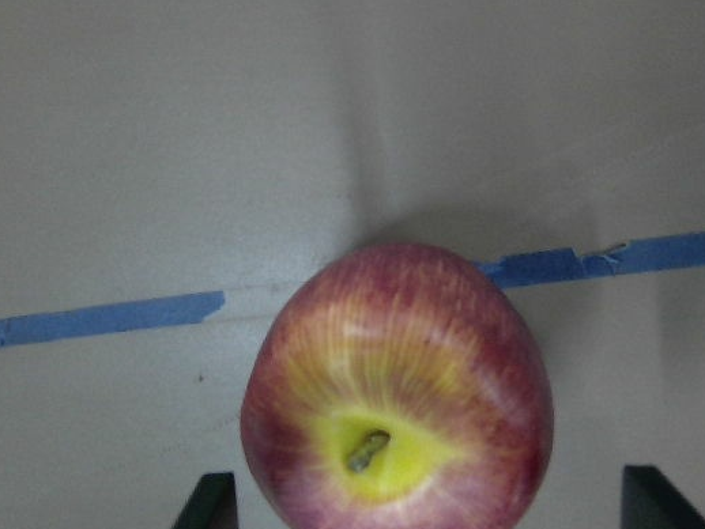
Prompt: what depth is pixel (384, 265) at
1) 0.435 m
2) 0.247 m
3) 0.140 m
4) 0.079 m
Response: 3) 0.140 m

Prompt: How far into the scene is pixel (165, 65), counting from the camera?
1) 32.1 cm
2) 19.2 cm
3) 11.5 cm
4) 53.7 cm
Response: 2) 19.2 cm

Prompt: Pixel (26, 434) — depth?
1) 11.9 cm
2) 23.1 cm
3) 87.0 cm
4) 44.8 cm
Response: 2) 23.1 cm

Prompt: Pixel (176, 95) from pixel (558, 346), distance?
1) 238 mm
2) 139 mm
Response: 2) 139 mm

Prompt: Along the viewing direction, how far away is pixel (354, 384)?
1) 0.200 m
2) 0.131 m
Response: 2) 0.131 m

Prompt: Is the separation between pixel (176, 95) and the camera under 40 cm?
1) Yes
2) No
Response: 1) Yes

